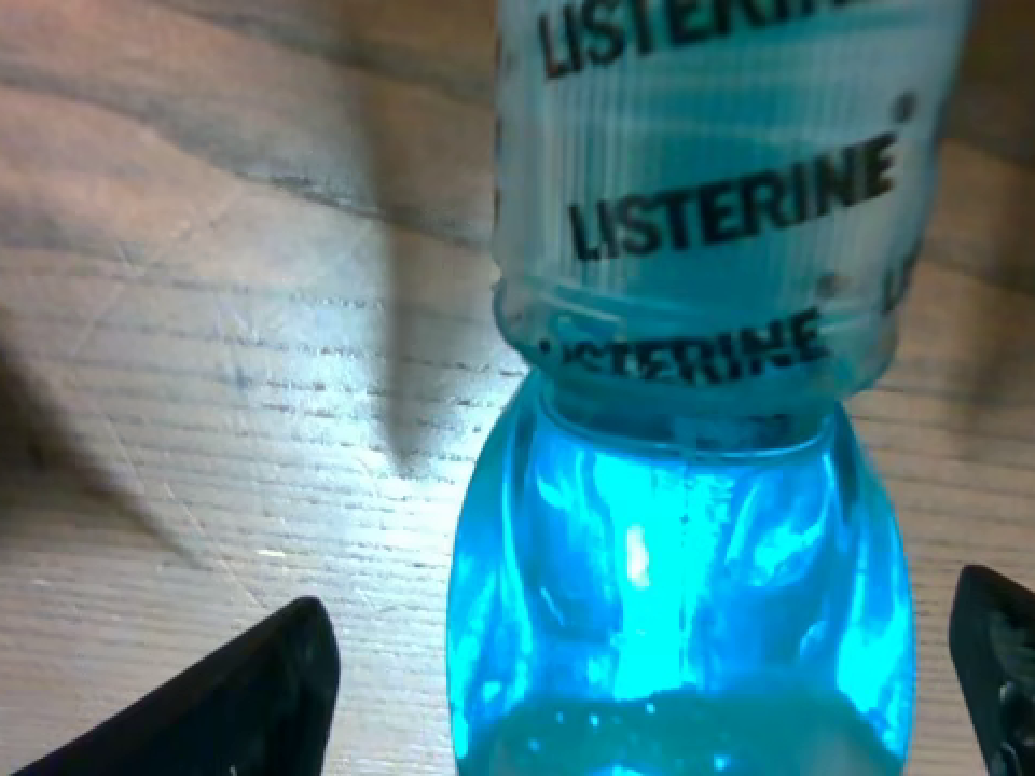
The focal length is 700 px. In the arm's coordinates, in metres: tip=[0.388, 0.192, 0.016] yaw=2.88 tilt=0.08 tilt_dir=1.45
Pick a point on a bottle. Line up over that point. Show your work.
Bottle: at (682, 613)
Going straight down, the gripper lands at: (619, 641)
Error right in the image ≈ 0.008 m
Error up in the image ≈ 0.014 m
Image right, in the arm's axes = (cos(yaw), sin(yaw)) = (cos(2.88), sin(2.88)) = (-0.966, 0.259)
Image up, in the arm's axes = (-sin(yaw), cos(yaw)) = (-0.259, -0.966)
Move = error right · image right + error up · image up = 0.008 · (-0.966, 0.259) + 0.014 · (-0.259, -0.966) = (-0.011, -0.011) m
New position = tip + move = (0.388, 0.192) + (-0.011, -0.011) = (0.377, 0.181) m
Length of the move = √((-0.011)² + (-0.011)²) = 0.016 m
Lined up already (within 0.02 m)? 0.016 < 0.02, so yes
